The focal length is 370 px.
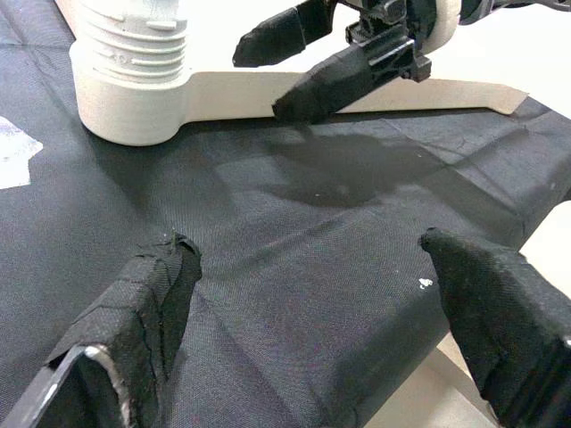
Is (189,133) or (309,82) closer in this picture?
(309,82)

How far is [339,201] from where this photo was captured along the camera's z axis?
0.223 m

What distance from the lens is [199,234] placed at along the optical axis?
171mm

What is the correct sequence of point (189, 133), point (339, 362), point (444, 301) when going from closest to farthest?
point (444, 301)
point (339, 362)
point (189, 133)

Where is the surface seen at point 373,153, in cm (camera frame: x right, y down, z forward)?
(6.6, -4.7, 28.4)

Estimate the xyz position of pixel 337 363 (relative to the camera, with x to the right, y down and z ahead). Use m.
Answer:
(0.020, 0.060, 0.146)

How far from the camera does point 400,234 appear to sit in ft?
0.715

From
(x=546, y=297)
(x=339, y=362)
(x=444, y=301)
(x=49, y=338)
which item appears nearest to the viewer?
(x=546, y=297)

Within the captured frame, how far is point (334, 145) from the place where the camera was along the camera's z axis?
0.271 meters

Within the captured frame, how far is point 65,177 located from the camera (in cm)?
16.9

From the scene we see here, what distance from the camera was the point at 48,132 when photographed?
0.187m

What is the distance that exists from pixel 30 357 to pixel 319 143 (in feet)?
0.687

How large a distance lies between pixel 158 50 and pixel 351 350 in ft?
0.531

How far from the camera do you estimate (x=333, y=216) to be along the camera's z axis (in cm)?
21.2

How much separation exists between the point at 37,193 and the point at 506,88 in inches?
19.04

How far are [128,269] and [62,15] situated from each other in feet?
0.956

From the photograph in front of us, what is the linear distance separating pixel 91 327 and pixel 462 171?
31.5 centimetres

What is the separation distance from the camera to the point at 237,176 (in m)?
0.210

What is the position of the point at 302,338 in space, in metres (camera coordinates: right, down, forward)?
(0.006, 0.051, 0.149)

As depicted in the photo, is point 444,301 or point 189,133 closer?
point 444,301

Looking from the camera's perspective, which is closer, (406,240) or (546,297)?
(546,297)

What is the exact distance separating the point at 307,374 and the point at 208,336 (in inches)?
1.59

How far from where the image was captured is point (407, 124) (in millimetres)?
347
